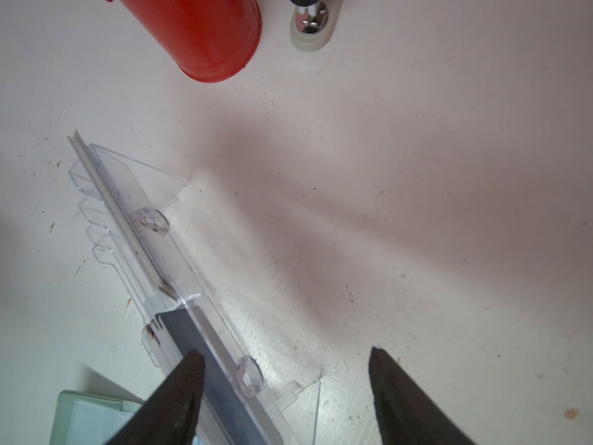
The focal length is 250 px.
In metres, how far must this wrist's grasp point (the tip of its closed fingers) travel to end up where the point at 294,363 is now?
0.13

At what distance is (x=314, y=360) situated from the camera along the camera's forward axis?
20.5cm

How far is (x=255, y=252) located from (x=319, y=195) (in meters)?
0.07

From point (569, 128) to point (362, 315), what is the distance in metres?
0.19

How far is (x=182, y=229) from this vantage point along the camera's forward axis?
22.9 centimetres

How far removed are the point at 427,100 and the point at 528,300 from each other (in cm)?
15.4

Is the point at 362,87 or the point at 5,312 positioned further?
the point at 5,312

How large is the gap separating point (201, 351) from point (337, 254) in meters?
0.13

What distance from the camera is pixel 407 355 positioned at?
0.637ft

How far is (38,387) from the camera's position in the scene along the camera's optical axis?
247 millimetres

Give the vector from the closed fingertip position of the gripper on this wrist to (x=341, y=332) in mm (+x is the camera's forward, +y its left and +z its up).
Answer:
(108, -42, -32)

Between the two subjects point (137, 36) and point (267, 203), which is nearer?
point (267, 203)

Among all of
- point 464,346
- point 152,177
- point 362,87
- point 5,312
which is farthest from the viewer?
point 5,312

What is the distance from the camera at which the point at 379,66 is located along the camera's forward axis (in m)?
0.21

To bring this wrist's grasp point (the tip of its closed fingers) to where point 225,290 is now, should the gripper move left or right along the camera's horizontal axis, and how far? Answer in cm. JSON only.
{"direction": "left", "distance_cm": 5.7}

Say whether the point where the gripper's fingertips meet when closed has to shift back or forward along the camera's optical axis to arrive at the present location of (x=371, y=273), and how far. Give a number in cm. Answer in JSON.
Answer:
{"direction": "forward", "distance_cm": 10.7}

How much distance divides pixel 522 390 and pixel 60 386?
0.41 metres

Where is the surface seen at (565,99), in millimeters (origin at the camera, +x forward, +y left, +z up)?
(188, -190, 82)

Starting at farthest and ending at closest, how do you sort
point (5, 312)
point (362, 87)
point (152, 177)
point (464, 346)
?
point (5, 312)
point (152, 177)
point (362, 87)
point (464, 346)

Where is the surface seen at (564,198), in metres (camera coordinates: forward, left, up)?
(0.185, -0.186, 0.016)

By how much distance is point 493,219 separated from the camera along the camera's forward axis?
190 mm

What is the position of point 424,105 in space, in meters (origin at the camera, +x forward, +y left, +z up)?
(0.202, -0.101, 0.086)

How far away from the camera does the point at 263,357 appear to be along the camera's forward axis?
0.21 metres

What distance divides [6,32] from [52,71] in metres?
0.09

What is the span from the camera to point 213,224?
0.23 m

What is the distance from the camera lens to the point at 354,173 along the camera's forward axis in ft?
0.68

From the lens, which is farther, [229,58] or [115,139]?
[115,139]
